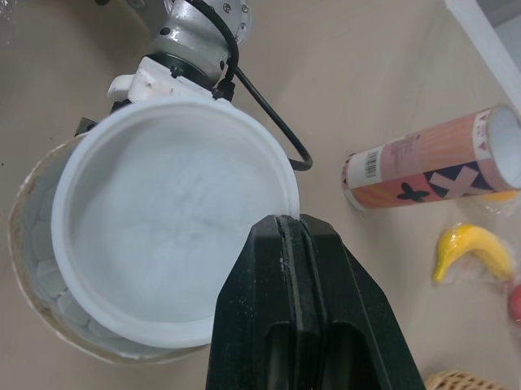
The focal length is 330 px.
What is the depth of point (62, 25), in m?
0.216
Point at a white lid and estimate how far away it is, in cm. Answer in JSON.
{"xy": [171, 231], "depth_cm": 10.8}
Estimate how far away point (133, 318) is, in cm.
9.4
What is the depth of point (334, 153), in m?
0.341
